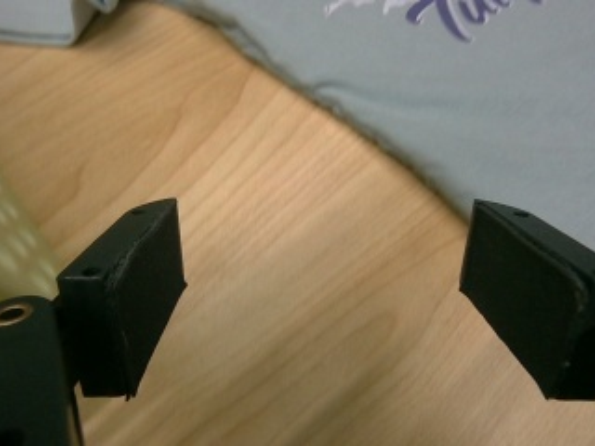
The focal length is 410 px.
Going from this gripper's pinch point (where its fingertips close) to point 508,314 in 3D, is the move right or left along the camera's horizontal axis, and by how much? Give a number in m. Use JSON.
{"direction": "right", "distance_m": 0.038}

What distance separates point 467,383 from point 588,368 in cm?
5.6

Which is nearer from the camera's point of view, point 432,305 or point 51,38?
point 432,305

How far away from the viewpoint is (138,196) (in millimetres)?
163

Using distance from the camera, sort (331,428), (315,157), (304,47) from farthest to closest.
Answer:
(304,47), (315,157), (331,428)

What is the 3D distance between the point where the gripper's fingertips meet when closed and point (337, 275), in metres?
0.035

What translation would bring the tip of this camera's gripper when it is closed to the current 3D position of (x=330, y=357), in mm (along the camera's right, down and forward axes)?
(3, 41, 17)

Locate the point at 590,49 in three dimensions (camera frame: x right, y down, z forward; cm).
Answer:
(13.4, -8.0, 18.6)

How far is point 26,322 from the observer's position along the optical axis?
0.064m

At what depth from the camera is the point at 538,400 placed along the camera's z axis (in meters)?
0.120

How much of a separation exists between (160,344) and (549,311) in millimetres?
112

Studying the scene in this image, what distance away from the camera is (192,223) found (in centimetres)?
15.5

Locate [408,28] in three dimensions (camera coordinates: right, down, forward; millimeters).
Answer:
(55, -96, 200)

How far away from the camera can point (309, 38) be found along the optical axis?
20.0 centimetres

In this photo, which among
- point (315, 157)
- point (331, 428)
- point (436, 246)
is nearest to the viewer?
point (331, 428)

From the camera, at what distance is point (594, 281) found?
0.222 ft

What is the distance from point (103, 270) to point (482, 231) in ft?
0.271

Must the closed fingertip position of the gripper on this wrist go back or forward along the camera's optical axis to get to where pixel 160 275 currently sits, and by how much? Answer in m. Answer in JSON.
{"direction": "back", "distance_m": 0.022}

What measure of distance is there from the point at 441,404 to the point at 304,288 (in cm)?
5.5

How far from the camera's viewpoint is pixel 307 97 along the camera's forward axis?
18.2 cm

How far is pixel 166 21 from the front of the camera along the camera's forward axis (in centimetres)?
21.2

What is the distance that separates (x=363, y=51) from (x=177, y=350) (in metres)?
0.156

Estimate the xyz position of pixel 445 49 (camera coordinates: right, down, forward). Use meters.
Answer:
(0.070, -0.082, 0.192)

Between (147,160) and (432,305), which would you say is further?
(147,160)

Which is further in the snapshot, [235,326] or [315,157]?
[315,157]

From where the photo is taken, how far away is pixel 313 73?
0.619 feet

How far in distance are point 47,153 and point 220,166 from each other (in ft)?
0.260
